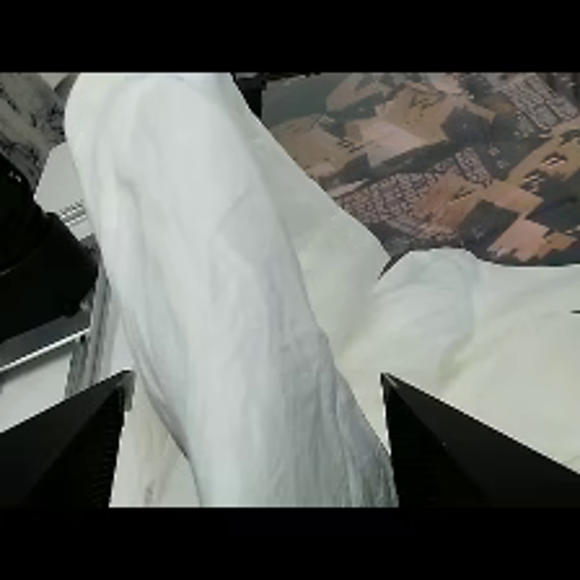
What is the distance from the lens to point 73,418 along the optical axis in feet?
0.310

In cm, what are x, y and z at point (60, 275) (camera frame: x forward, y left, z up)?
(62.9, 20.2, 4.9)

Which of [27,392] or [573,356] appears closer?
[573,356]

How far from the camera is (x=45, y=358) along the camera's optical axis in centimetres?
63.0

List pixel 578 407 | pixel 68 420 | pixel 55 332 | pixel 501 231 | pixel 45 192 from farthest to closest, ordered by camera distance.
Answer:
pixel 45 192 → pixel 55 332 → pixel 501 231 → pixel 578 407 → pixel 68 420

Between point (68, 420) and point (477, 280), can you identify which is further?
point (477, 280)

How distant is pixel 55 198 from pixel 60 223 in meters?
0.345

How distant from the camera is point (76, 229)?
820 millimetres

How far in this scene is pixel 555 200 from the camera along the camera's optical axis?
0.455 m

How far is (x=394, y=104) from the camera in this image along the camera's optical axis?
26.42 inches

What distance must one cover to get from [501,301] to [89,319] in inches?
16.10

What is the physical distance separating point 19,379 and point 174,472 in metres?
0.301

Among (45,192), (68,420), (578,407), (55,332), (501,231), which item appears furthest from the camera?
(45,192)

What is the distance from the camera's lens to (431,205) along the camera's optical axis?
517mm

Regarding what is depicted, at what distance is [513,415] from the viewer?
34.1 centimetres

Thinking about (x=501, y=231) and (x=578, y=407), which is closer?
(x=578, y=407)

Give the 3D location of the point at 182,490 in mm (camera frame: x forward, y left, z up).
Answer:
(388, 45, -110)

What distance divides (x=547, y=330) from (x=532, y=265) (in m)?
0.067

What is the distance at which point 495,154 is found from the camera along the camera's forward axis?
528 mm

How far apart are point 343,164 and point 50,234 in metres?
0.314

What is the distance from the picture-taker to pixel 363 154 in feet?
2.050

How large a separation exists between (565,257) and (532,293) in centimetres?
4.3

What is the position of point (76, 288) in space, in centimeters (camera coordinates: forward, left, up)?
(64.7, 19.1, 3.7)
